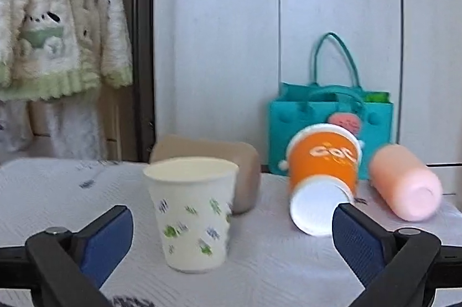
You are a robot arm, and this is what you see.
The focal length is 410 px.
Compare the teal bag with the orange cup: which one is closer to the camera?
The orange cup.
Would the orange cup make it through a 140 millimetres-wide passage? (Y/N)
Y.
